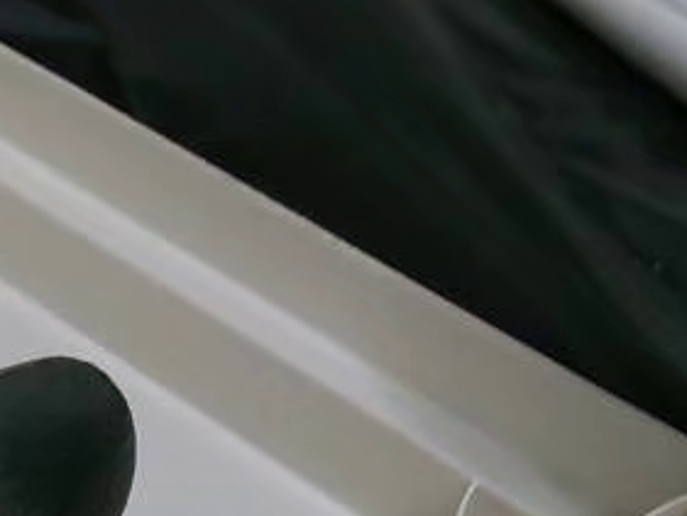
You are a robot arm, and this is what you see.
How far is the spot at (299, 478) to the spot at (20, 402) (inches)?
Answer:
7.3 inches.
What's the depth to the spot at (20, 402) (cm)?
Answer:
8.5 centimeters.
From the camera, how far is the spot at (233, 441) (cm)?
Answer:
26.9 centimeters.
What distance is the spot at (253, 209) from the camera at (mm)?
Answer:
283 millimeters.
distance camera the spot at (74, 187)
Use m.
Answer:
0.315 meters.
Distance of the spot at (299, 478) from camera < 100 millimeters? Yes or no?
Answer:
No.
